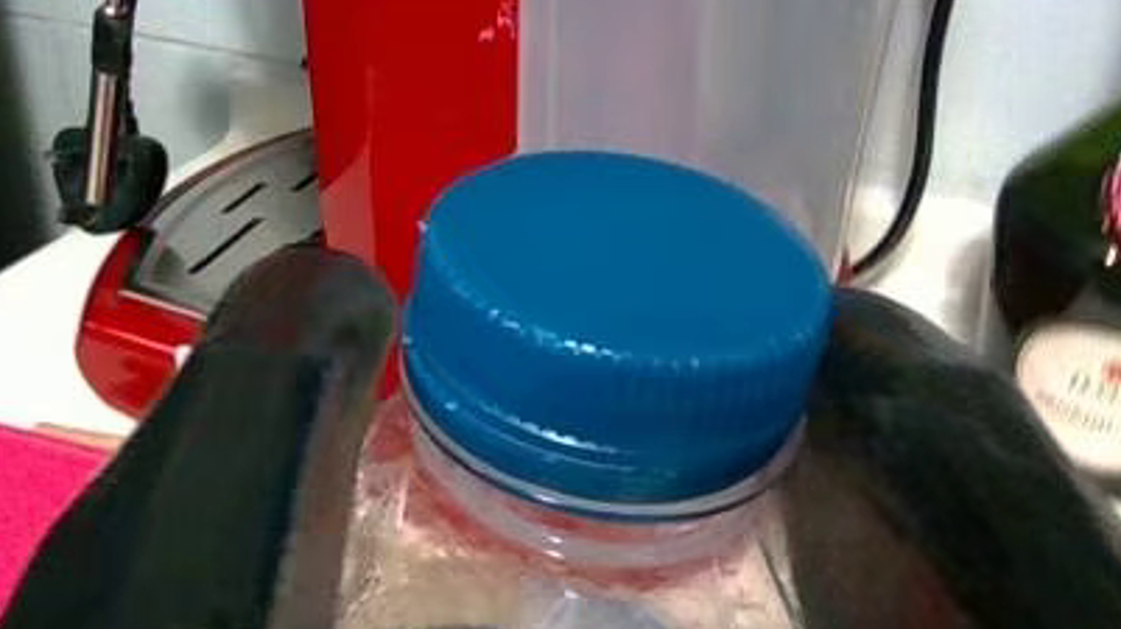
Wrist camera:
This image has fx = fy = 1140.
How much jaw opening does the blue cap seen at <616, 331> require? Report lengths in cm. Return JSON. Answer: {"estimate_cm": 2.9}
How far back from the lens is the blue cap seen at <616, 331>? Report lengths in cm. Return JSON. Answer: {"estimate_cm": 7.7}
